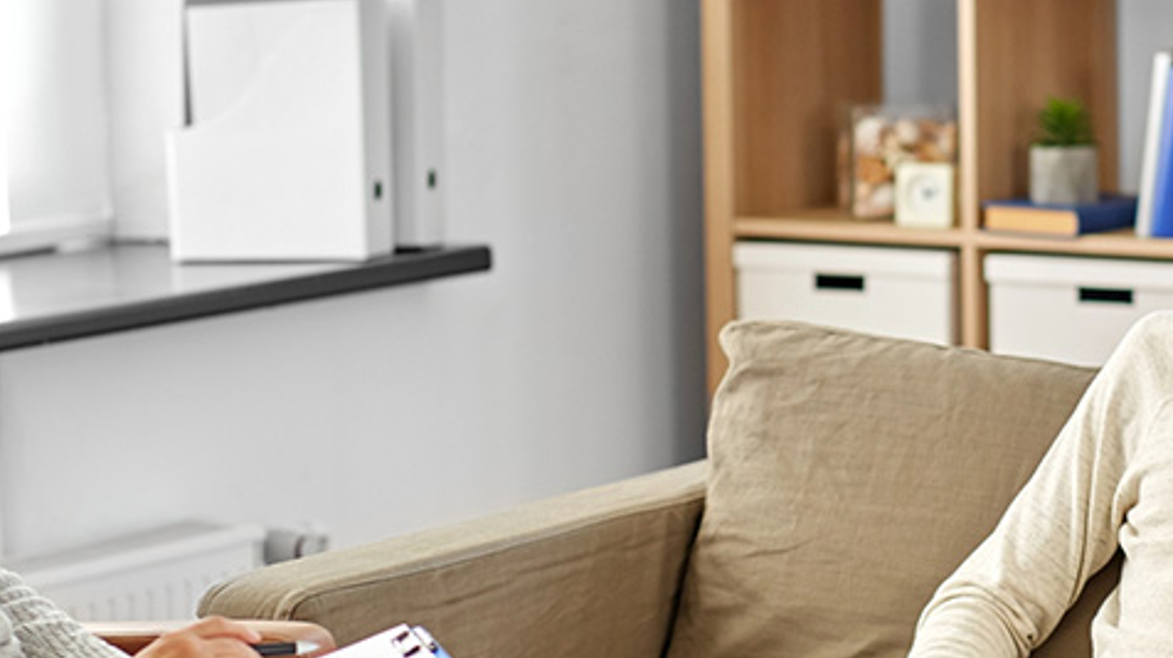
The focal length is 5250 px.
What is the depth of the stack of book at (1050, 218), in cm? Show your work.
Endpoints: (983, 221), (1136, 212)
Actual span ≈ 22.1 cm
Apparent span = √((1136 − 983)² + (221 − 212)²) = 153 px
Distance from the camera = focal length × actual span ÷ apparent span = 5250 × 22.1 ÷ 153 = 758.3 cm
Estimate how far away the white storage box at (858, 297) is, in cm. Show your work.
Endpoints: (735, 285), (955, 297)
Actual span ≈ 32.6 cm
Apparent span = √((955 − 735)² + (297 − 285)²) = 220 px
Distance from the camera = focal length × actual span ÷ apparent span = 5250 × 32.6 ÷ 220 = 778.0 cm
